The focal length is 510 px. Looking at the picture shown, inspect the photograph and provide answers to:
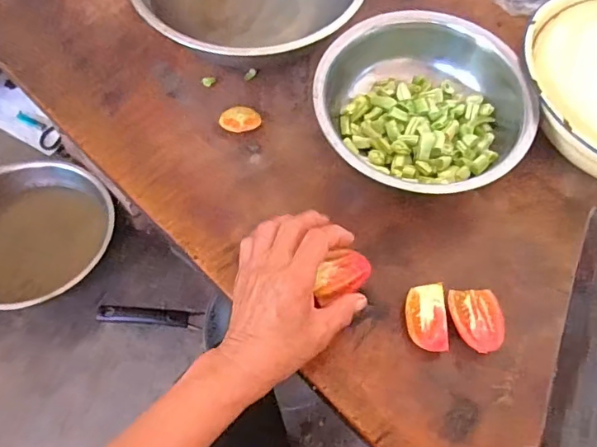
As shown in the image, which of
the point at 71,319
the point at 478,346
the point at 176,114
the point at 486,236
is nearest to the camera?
the point at 478,346

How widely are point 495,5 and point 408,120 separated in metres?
0.24

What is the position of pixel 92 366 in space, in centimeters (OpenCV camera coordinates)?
(-38.7, 27.0, 100.0)

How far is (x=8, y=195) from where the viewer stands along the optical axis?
3.518 feet

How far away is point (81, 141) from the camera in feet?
1.72

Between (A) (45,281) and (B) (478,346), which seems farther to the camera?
(A) (45,281)

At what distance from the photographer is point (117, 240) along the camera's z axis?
1.04 meters

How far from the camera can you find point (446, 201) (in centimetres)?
48.9

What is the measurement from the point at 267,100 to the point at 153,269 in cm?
62.8

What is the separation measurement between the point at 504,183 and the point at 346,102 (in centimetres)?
17.8

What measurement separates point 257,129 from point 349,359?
0.24 meters

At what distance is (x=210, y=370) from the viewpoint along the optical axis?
363 mm

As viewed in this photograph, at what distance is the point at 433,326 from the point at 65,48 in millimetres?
470

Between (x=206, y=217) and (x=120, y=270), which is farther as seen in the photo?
(x=120, y=270)

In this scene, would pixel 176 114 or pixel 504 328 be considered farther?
pixel 176 114

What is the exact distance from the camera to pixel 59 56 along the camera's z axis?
0.56 m

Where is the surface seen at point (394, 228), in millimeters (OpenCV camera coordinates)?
(90, 4, 474)

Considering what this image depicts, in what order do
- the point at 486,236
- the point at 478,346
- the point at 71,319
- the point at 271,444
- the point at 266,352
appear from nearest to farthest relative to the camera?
the point at 266,352
the point at 478,346
the point at 486,236
the point at 271,444
the point at 71,319

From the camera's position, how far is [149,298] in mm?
1060

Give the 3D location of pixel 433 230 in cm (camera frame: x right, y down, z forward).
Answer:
(12.7, 0.7, 47.7)

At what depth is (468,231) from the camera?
1.564 ft

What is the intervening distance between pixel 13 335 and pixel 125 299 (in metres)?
0.22

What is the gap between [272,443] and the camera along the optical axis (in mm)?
607
